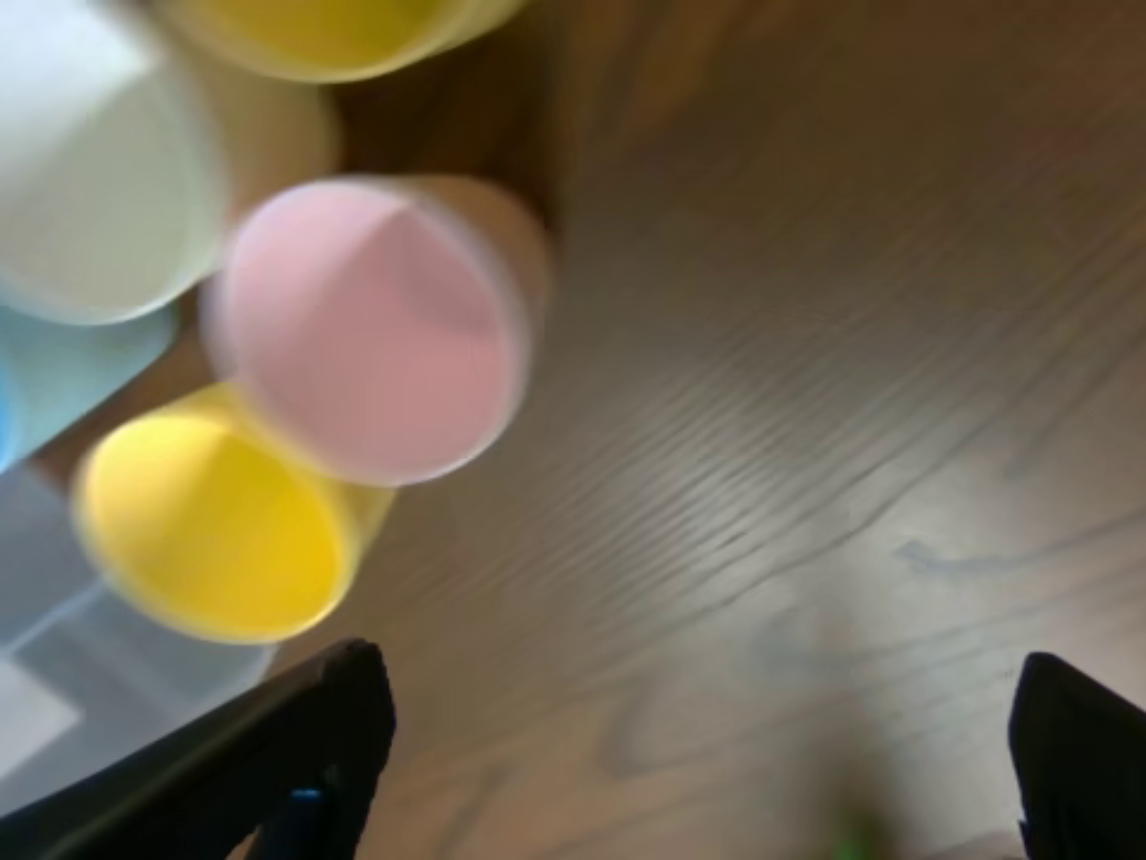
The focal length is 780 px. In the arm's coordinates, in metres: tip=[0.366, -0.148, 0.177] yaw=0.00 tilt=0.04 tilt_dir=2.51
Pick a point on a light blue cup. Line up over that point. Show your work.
Light blue cup: pixel (25, 371)
Spot straight below the gripper: (713, 316)
Error right in the image ≈ -0.180 m
Error up in the image ≈ 0.002 m
Image right, in the arm's axes = (cos(yaw), sin(yaw)) = (cos(0.00), sin(0.00)) = (1.000, 0.000)
Image up, in the arm's axes = (-sin(yaw), cos(yaw)) = (0.000, 1.000)
Move = error right * image right + error up * image up = -0.180 * (1.000, 0.000) + 0.002 * (0.000, 1.000) = (-0.180, 0.002) m
New position = tip + move = (0.366, -0.148) + (-0.180, 0.002) = (0.186, -0.146) m
Length of the move = sqrt((-0.180)^2 + 0.002^2) = 0.180 m
Lined up already (within 0.02 m)? 0.180 >= 0.02, so no
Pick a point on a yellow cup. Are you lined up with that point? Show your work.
Yellow cup: pixel (228, 536)
Spot straight below the gripper: (713, 316)
Error right in the image ≈ -0.142 m
Error up in the image ≈ -0.051 m
Image right, in the arm's axes = (cos(yaw), sin(yaw)) = (cos(0.00), sin(0.00)) = (1.000, 0.000)
Image up, in the arm's axes = (-sin(yaw), cos(yaw)) = (0.000, 1.000)
Move = error right * image right + error up * image up = -0.142 * (1.000, 0.000) + (-0.051) * (0.000, 1.000) = (-0.142, -0.051) m
New position = tip + move = (0.366, -0.148) + (-0.142, -0.051) = (0.224, -0.199) m
Length of the move = sqrt((-0.142)^2 + (-0.051)^2) = 0.151 m
Lined up (within 0.02 m)? 0.151 >= 0.02, so no
